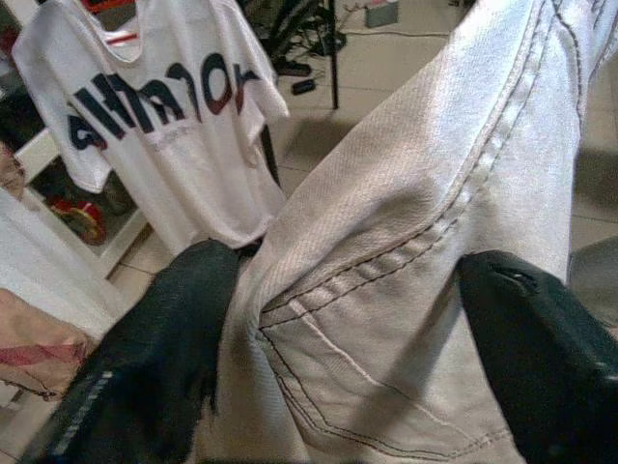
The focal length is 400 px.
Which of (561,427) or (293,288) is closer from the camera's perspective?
(561,427)

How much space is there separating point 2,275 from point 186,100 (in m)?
0.391

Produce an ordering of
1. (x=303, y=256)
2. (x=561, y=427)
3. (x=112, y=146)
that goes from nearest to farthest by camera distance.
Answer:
(x=561, y=427) < (x=303, y=256) < (x=112, y=146)

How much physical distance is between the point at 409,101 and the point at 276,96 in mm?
687

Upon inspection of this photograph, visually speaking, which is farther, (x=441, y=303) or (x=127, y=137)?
(x=127, y=137)

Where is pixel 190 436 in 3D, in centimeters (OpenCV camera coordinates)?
(-2.2, 3.6, 7.1)

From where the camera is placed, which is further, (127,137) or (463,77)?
(127,137)

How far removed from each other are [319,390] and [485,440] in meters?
0.072

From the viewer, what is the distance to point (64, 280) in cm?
57.5

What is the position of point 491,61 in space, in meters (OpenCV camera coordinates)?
(0.042, -0.041, 0.089)

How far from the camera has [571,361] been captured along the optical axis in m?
0.062

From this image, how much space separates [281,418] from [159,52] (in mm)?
655

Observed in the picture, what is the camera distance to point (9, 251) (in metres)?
0.489

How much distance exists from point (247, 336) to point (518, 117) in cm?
8.4

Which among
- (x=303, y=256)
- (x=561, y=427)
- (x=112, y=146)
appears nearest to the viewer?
(x=561, y=427)

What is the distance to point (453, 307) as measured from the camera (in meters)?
0.102

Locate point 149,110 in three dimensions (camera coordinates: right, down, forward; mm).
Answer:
(-278, -219, 665)

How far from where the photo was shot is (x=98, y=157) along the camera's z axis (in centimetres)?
66.3

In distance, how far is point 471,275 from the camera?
3.43 inches

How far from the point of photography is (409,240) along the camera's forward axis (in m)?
0.088

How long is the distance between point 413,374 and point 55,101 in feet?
2.215

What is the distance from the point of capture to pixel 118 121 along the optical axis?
64.3cm

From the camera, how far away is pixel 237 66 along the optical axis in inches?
26.40
